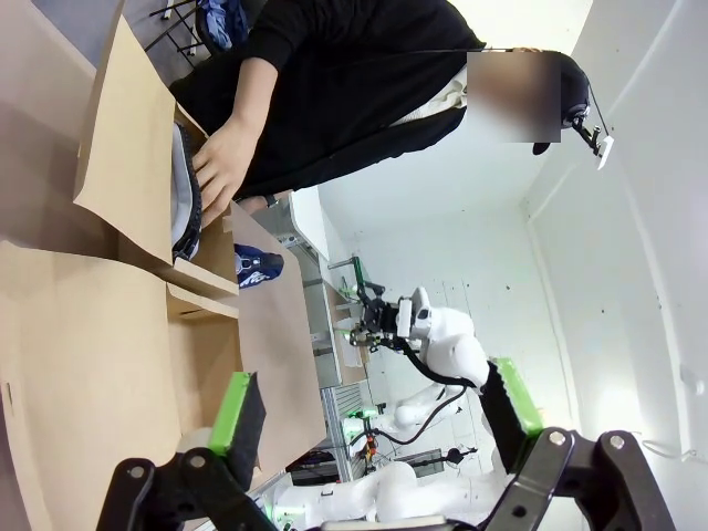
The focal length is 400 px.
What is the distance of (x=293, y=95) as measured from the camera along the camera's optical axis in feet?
2.406

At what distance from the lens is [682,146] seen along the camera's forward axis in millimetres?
1582

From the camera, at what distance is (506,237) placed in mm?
3850

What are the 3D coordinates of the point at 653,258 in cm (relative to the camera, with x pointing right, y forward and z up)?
(185.8, 200.4, 8.1)

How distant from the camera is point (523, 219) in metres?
3.899

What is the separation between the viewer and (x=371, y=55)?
688 mm

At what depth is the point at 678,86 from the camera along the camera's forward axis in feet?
4.825

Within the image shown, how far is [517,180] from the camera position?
3.605 metres

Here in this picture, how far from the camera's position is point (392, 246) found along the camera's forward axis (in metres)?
3.937

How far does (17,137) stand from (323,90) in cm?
56.7

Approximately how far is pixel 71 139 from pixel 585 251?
3.294 m

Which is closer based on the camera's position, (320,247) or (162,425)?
(162,425)

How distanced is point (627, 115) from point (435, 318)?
7.246ft

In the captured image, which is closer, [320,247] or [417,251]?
[320,247]

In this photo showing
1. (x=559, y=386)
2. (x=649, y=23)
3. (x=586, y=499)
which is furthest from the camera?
(x=559, y=386)

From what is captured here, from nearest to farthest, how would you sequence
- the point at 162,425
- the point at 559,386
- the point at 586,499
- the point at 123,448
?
the point at 586,499
the point at 123,448
the point at 162,425
the point at 559,386

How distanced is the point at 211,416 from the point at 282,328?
467 mm

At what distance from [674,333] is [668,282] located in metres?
0.306

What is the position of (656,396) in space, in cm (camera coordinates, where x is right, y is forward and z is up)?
(194.2, 196.3, -80.2)

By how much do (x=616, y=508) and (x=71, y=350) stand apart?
0.341 meters

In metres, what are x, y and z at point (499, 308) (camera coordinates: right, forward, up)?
(1.365, 3.585, -0.343)

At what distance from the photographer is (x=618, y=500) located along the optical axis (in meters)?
0.070

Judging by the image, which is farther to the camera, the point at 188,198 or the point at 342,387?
the point at 342,387
